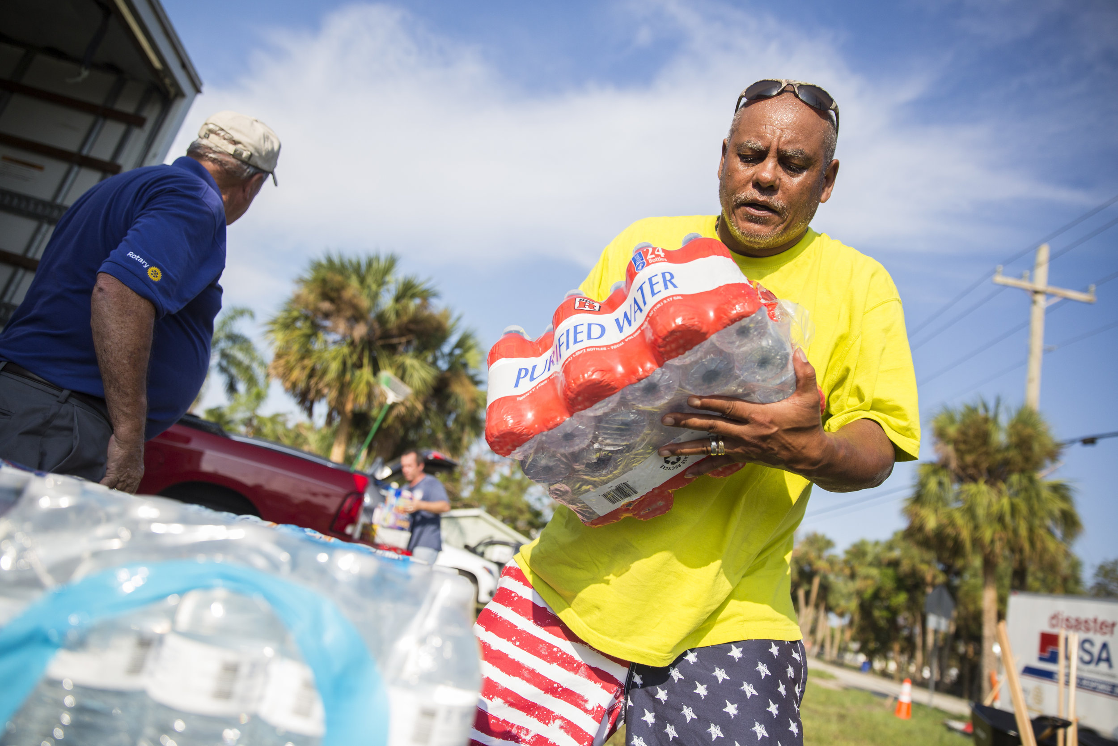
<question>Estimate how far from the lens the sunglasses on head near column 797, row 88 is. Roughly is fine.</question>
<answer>I'd estimate 1203 millimetres.</answer>
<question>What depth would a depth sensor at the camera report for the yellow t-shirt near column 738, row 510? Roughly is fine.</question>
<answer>Maybe 1117 millimetres.</answer>
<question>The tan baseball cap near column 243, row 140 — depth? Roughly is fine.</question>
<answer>About 1616 millimetres from the camera.</answer>
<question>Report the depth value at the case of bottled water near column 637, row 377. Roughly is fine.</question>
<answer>The camera is 962 millimetres from the case of bottled water near column 637, row 377.</answer>
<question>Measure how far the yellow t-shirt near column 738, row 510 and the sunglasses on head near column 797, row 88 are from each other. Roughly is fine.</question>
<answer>Best guess: 638 millimetres.</answer>
